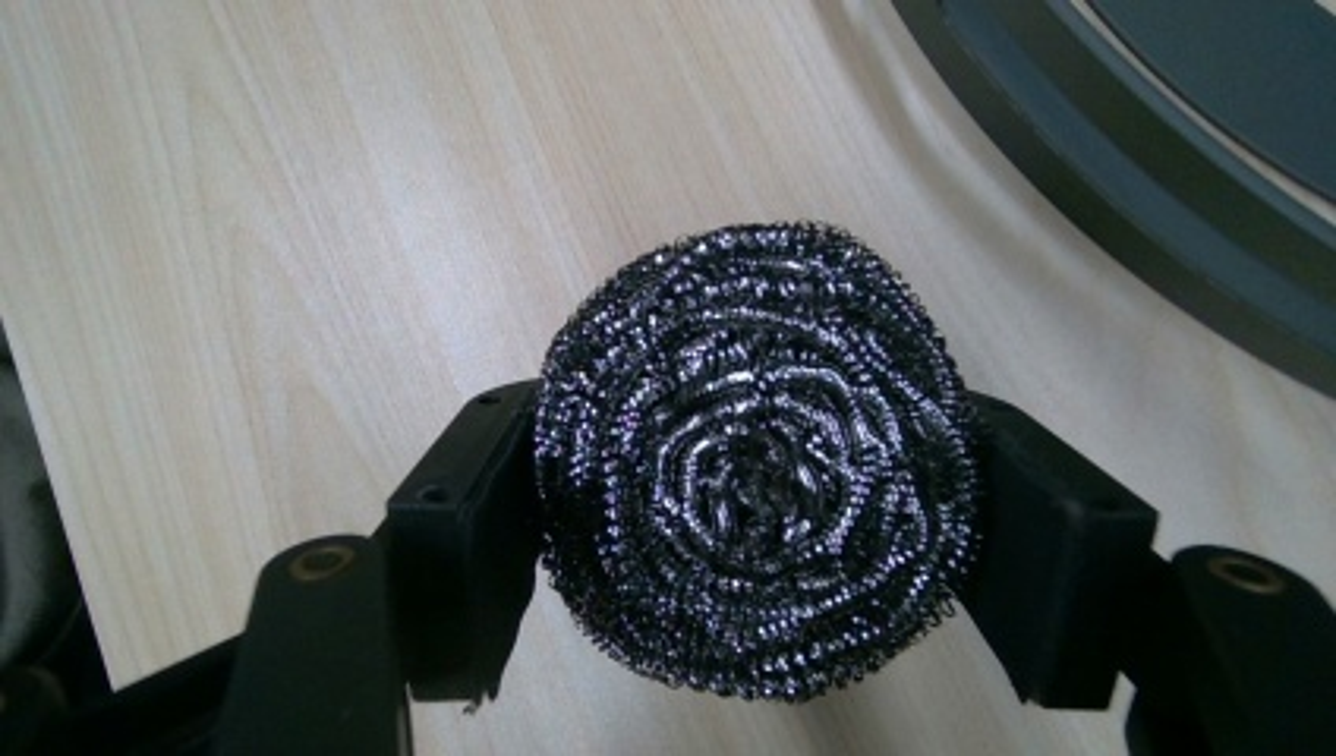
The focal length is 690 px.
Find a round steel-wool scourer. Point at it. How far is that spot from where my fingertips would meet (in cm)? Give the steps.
Where the fingertips would meet: at (720, 430), depth ≈ 11.2 cm
Round steel-wool scourer: at (754, 442), depth ≈ 6.9 cm
Forward = object depth − fingertip depth = 6.9 − 11.2 = -4.3 cm
Right of the fingertips ≈ 0.0 cm
Down from the fingertips ≈ -0.2 cm
Straight-line distance = √(forward² + right² + down²) = √((-4.3)² + 0.0² + (-0.2)²) = 4.3 cm
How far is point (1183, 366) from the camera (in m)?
0.14
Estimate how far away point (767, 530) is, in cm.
6.9
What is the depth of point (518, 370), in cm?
15.8
